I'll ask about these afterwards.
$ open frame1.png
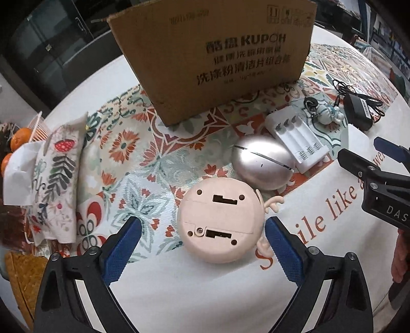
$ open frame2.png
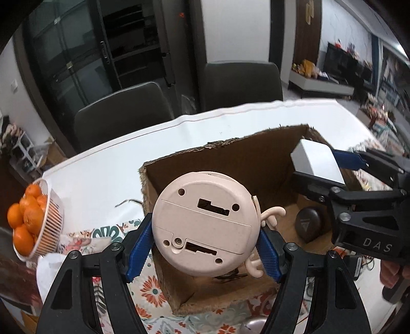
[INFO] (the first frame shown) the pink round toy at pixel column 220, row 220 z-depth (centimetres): 11
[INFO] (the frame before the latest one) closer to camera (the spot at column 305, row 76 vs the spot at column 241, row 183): spot at column 241, row 183
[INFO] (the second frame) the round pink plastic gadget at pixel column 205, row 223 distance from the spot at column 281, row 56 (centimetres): 311
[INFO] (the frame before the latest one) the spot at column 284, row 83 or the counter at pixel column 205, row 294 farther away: spot at column 284, row 83
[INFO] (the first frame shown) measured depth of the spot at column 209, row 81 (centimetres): 15
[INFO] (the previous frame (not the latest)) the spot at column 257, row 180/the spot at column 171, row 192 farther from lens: spot at column 171, row 192
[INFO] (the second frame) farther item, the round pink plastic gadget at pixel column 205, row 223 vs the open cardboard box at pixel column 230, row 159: open cardboard box
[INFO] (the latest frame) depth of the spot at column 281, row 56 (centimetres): 192
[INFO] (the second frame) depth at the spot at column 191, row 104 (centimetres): 151
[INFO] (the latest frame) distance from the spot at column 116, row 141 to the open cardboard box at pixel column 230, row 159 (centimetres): 40
